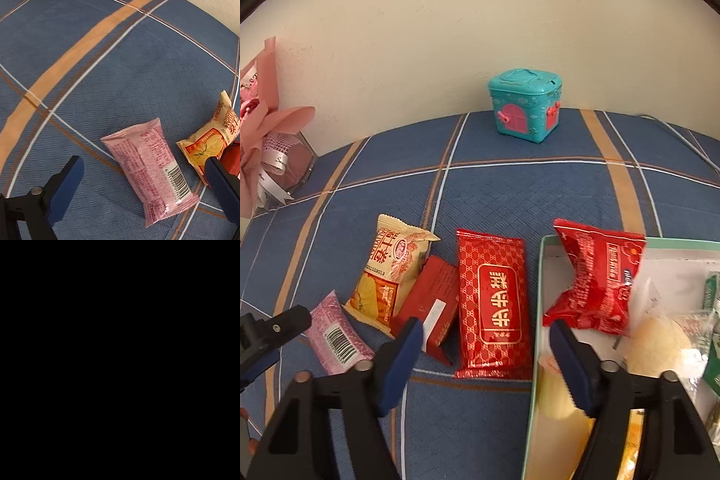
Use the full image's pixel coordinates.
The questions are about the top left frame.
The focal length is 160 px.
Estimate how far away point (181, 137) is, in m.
0.188
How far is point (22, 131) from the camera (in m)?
0.140
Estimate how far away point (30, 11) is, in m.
0.191
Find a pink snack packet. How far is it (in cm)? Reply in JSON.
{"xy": [151, 169], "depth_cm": 13.3}
